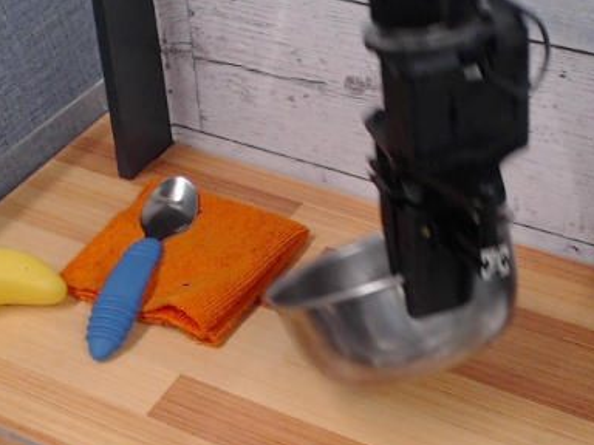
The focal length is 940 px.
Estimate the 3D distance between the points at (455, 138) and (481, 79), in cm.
2.2
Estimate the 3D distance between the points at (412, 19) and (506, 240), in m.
0.079
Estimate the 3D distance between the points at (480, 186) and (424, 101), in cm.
3.6
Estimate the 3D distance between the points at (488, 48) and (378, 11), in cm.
4.0
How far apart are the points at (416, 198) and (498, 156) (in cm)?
4.1
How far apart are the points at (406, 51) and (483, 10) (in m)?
0.042
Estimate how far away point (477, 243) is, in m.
0.320
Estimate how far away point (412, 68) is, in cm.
31.4
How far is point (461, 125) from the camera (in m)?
0.331
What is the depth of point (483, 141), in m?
0.337
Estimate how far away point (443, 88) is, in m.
0.321
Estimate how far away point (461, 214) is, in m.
0.336
